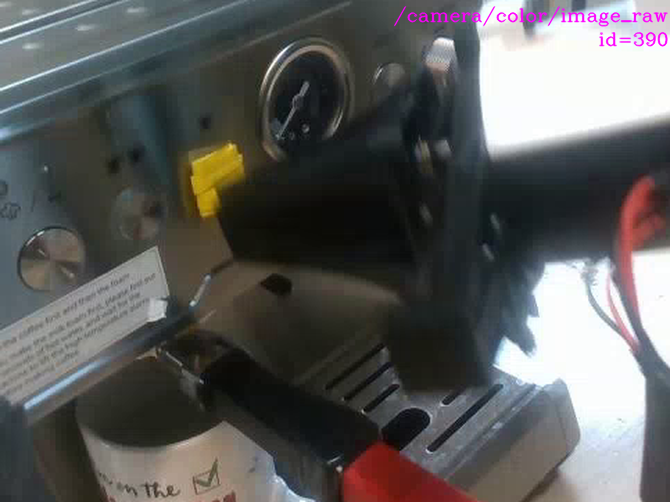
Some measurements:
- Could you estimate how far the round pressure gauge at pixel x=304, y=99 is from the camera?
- 29.1 centimetres
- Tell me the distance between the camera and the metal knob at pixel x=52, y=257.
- 23.4 centimetres
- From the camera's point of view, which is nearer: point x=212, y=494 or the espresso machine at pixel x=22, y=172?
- the espresso machine at pixel x=22, y=172
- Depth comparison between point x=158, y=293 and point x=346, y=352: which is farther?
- point x=346, y=352
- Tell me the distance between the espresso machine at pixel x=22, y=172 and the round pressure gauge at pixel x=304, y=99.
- 10.6 centimetres
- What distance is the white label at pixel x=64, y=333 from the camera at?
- 24.6 centimetres
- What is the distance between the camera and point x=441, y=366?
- 17.6 centimetres
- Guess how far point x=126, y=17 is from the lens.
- 25.1 centimetres
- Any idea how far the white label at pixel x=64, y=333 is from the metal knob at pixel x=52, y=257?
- 2.5 centimetres
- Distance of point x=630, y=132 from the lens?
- 19.6 centimetres
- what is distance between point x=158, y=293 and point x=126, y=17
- 8.5 centimetres
